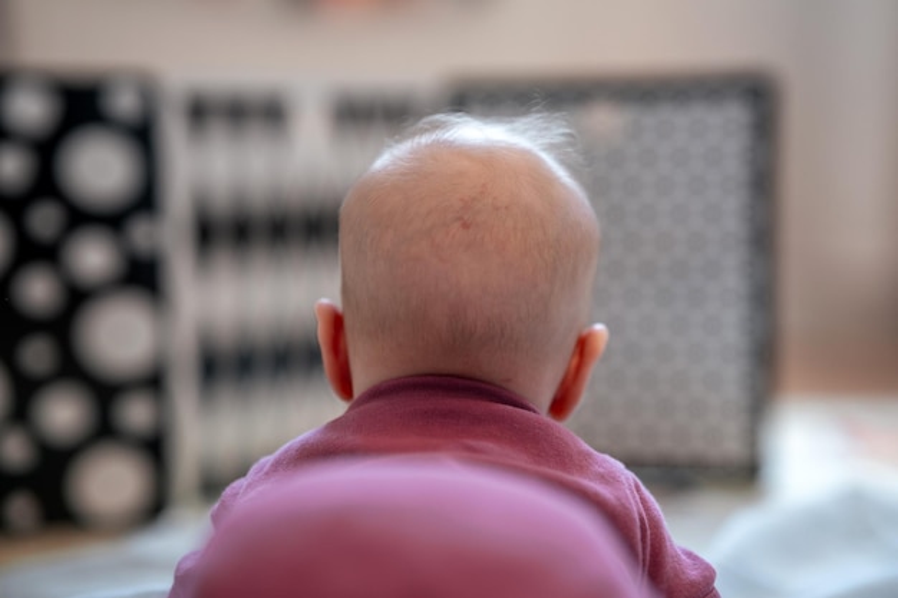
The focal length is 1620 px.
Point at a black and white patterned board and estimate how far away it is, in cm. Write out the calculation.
Pixel: (266, 251)
Edges: (214, 492), (289, 88)
Size in pixels = √((289 - 214)² + (492 - 88)²) = 411 px
Physical size ≈ 31.0 cm
Distance from the camera = focal length · physical size / size in pixels = 1620 · 31.0 / 411 = 122.2 cm
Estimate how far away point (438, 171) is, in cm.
70.4
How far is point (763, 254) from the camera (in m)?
1.230
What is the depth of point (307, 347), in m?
1.232
